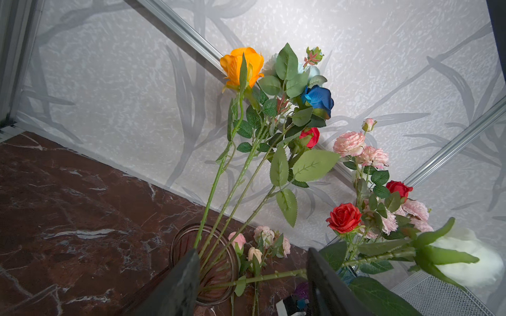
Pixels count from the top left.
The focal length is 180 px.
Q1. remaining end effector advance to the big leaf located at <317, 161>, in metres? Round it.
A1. Estimated 0.17 m.

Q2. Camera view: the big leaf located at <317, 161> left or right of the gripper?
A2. Right!

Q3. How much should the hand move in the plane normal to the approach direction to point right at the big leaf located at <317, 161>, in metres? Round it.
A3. It's 0.10 m to the right and 0.04 m down in the gripper's frame.

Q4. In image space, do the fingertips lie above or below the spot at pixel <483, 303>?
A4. The fingertips appear above the spot at pixel <483, 303> in the image.

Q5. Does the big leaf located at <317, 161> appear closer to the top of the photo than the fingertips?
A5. Yes.

